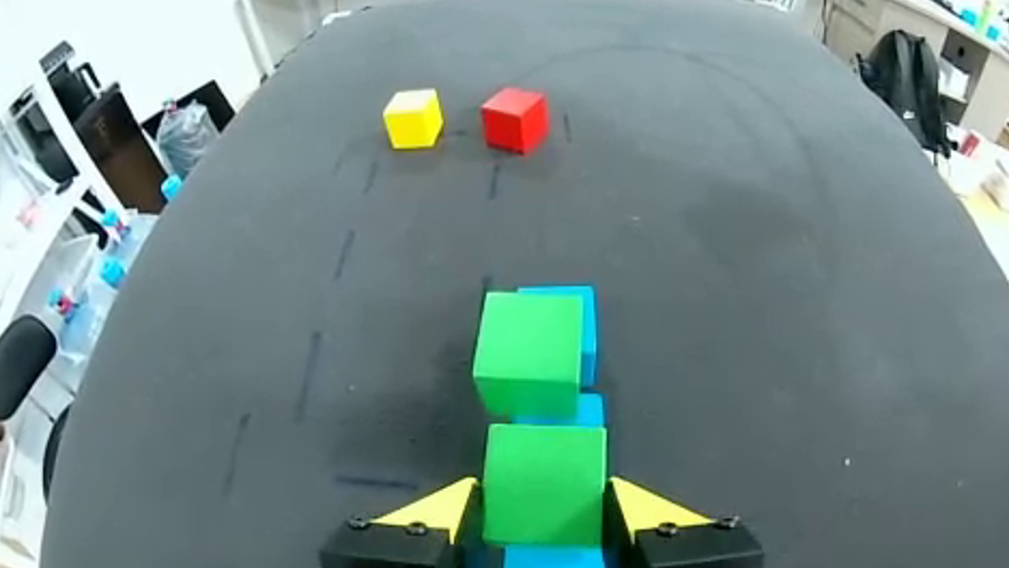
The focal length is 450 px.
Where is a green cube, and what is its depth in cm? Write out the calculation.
Pixel: (543, 478)
Endpoints: (482, 486), (605, 486)
Size in the image = 605 − 482 = 123 px
Real size ≈ 3.0 cm
Distance from the camera = focal length × real size ÷ size in the image = 450 × 3.0 ÷ 123 = 11.0 cm
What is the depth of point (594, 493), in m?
0.10
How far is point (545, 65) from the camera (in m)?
0.36
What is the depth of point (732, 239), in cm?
22.9
